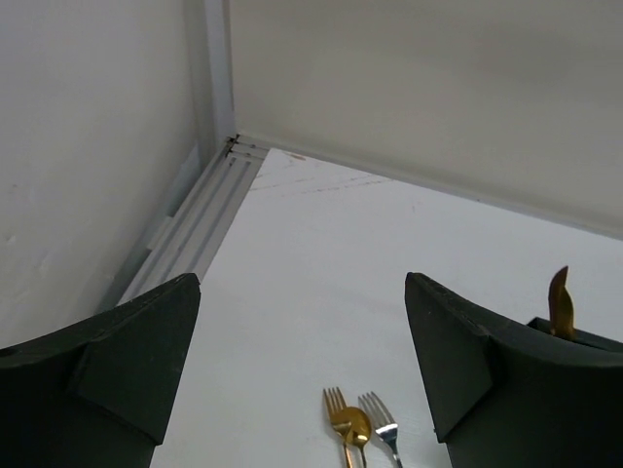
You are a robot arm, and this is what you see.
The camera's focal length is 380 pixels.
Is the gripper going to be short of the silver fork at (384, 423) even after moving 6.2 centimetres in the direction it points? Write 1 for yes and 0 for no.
0

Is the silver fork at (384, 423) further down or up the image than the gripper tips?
Down.

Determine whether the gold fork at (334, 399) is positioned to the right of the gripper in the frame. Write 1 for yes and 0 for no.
1

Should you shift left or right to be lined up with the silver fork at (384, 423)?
Right.

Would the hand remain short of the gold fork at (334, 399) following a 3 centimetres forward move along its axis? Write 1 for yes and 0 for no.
1

